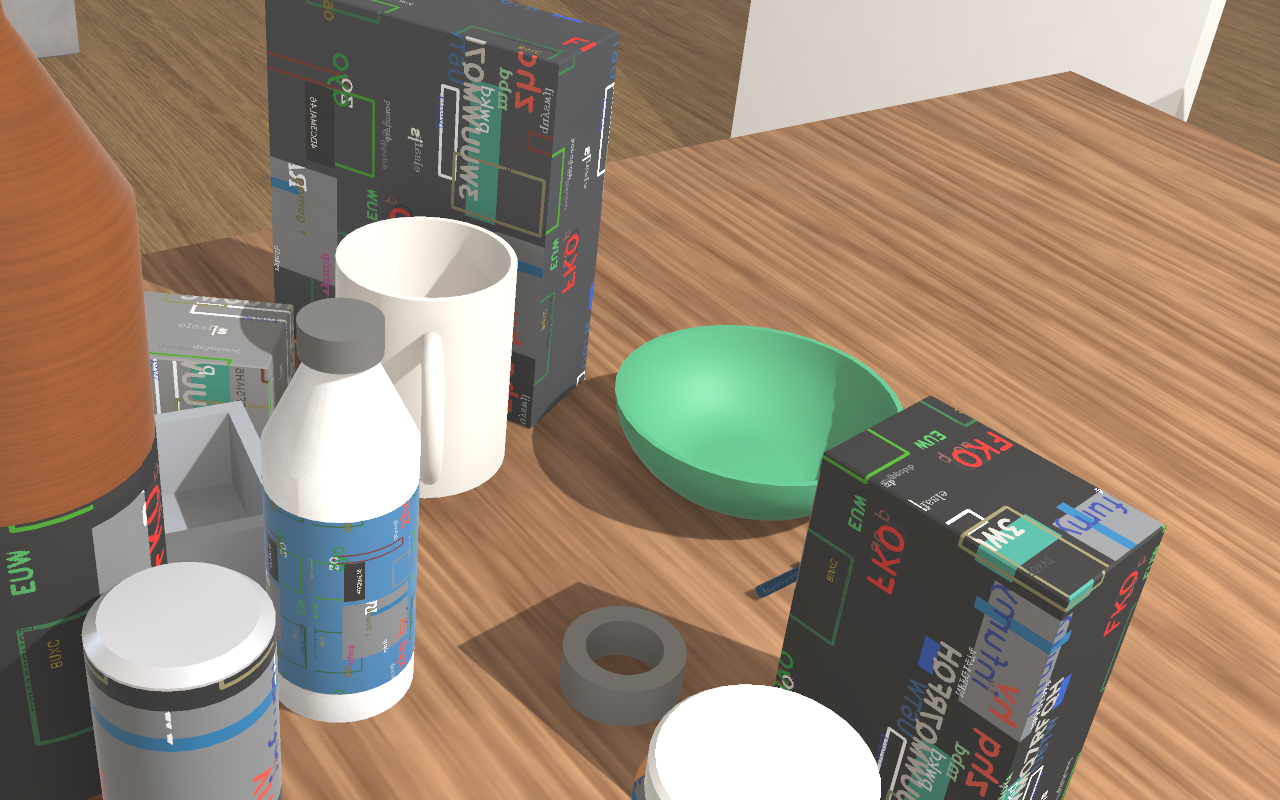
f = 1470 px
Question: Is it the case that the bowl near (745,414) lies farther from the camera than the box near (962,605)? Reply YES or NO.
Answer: YES

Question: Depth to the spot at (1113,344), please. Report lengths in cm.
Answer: 89.5 cm

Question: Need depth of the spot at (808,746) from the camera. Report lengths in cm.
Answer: 45.2 cm

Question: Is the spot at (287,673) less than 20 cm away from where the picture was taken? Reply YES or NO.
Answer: NO

